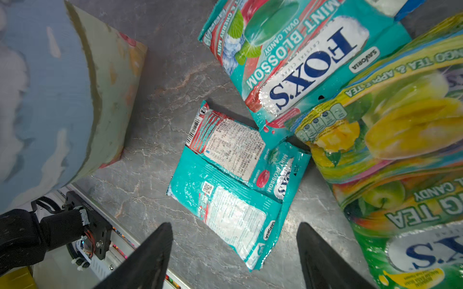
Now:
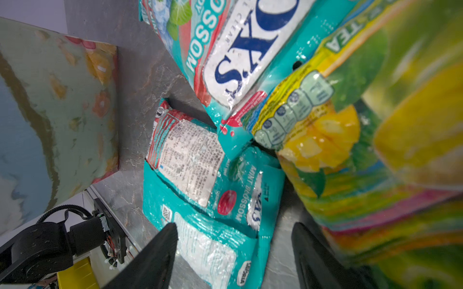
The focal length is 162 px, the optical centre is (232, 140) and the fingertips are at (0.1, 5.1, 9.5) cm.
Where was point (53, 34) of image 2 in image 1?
[113, 29]
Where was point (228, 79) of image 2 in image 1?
[279, 98]
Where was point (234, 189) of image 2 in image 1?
[269, 170]
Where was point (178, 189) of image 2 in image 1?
[223, 168]
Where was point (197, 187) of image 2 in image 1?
[242, 167]
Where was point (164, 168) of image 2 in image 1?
[211, 152]
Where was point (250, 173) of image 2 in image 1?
[283, 158]
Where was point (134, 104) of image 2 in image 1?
[161, 100]
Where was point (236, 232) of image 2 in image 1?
[268, 199]
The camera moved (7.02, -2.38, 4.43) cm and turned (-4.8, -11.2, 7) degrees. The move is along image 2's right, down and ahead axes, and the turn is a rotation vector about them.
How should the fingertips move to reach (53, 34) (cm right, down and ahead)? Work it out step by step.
Same point in image 1: (113, 29)
Lens distortion: small
Corrected for the turn = (113, 29) rotated by (4.8, 11.2, -7) degrees = (139, 36)
Shift in x = 139 - 53 = 86 px
Pixels from centre = 139 - 232 = -93 px
Depth = (focal length · move right - pixels from centre · move ahead) / shift = (162 · 7.02 - (-93) · 4.43) / 86 = (1137.24 - (-411.99)) / 86 = 1549.23 / 86 = 18.0 cm
Right of the camera ≈ -19.9 cm
Down from the camera ≈ -11.0 cm
Offset = (right, down, depth) - fingertips = (-19.9, -11.0, 18.0) - (0.1, 5.1, 9.5) = (-20.0, -16.1, 8.5) cm
Between the fingers? no
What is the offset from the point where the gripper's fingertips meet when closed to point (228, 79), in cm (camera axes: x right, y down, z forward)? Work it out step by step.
Same point in image 1: (279, 98)
Lens distortion: small
Corrected for the turn = (279, 98) rotated by (4.8, 11.2, -7) degrees = (311, 71)
Shift in x = 311 - 228 = 83 px
Pixels from centre = 311 - 232 = 79 px
Depth = (focal length · move right - pixels from centre · move ahead) / shift = (162 · 7.02 - 79 · 4.43) / 83 = (1137.24 - 349.97) / 83 = 787.27 / 83 = 9.5 cm
Right of the camera ≈ -0.3 cm
Down from the camera ≈ -3.3 cm
Offset = (right, down, depth) - fingertips = (-0.3, -3.3, 9.5) - (0.1, 5.1, 9.5) = (-0.4, -8.4, 0.0) cm
Between the fingers? no
